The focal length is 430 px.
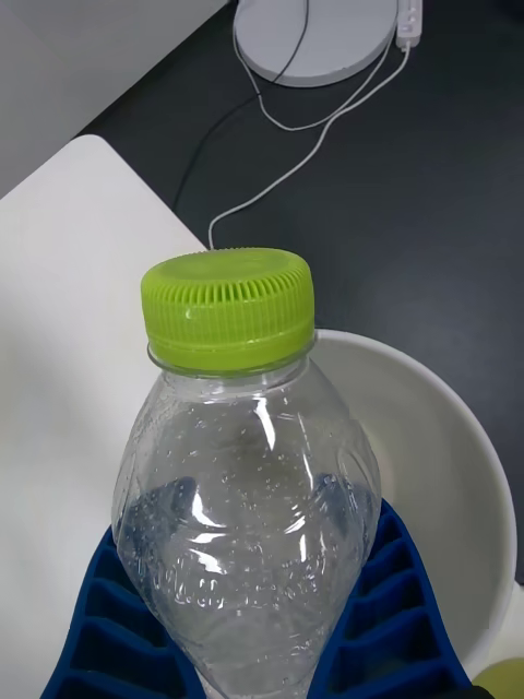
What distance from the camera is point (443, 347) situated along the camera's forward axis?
1.188 metres

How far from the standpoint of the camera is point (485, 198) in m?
1.281

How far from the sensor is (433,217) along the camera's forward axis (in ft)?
4.234

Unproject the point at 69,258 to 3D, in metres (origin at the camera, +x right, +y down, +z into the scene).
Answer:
(-0.252, -0.127, 0.574)

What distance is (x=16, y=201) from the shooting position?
0.611m

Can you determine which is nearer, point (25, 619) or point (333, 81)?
point (25, 619)

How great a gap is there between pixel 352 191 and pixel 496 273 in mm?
497

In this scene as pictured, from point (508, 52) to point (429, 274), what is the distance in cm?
84.6

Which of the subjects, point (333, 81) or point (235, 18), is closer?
point (333, 81)

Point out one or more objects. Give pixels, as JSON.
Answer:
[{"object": "lime-green cap", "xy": [228, 300]}]

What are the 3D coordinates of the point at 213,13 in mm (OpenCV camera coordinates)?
(-171, -1323, 1651)

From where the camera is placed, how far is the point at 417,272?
125.6cm

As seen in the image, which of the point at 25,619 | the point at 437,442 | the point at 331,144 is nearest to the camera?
the point at 437,442

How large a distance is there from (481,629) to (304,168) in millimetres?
1413

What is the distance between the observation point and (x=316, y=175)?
1.393m

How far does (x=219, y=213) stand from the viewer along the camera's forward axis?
1.414 m

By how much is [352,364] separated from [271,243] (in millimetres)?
1133

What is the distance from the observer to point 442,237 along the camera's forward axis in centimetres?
127.1
